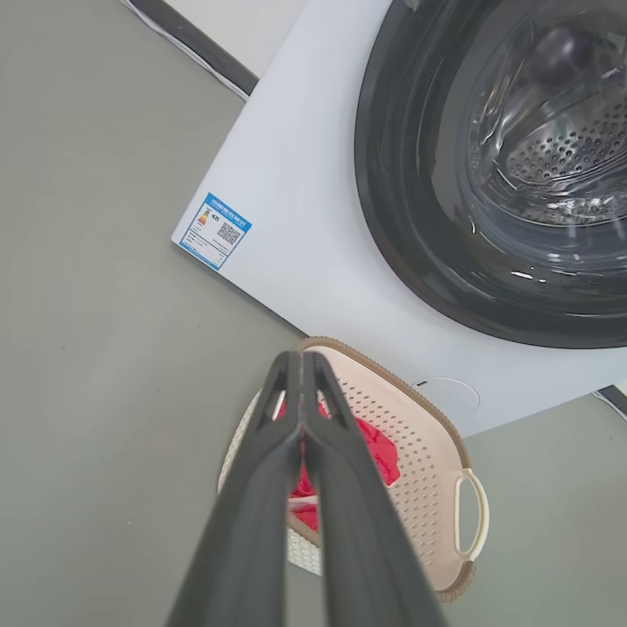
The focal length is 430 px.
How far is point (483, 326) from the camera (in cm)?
54.7
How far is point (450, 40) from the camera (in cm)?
35.9
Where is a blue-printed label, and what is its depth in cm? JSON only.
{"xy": [218, 229], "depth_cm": 60.2}
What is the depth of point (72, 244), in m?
0.57
